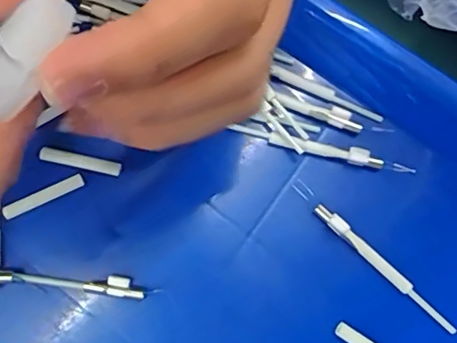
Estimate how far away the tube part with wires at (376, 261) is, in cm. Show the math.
Edge pixels: (316, 204), (453, 334)
Physical size ≈ 7.5 cm
Apparent size = sqrt((453 - 316)^2 + (334 - 204)^2) = 189 px
Focal length ≈ 530 px
Distance = focal length * physical size / apparent size = 530 * 7.5 / 189 = 21.0 cm
